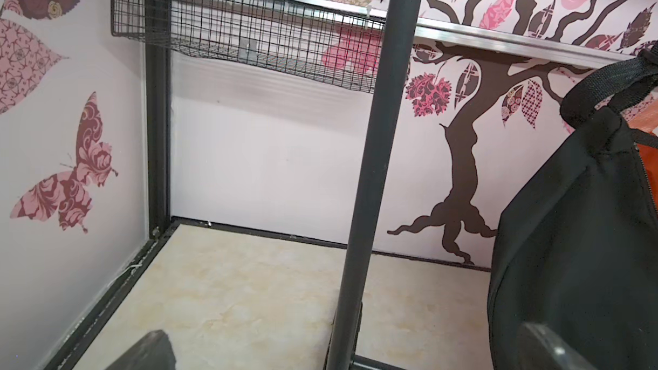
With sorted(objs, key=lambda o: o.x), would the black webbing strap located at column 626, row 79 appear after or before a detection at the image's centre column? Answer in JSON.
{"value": "after"}
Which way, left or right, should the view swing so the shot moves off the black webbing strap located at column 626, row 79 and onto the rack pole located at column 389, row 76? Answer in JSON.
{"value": "left"}
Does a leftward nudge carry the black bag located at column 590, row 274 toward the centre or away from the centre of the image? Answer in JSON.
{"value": "toward the centre"}
